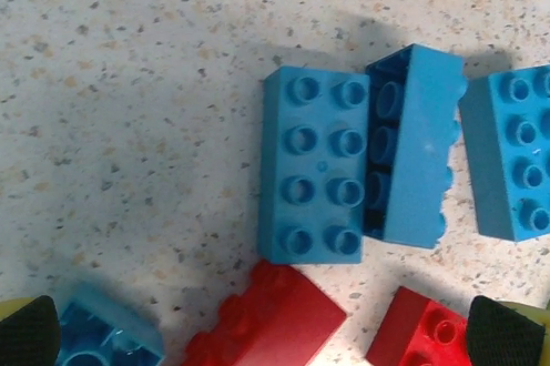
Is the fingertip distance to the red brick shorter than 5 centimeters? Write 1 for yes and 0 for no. 1
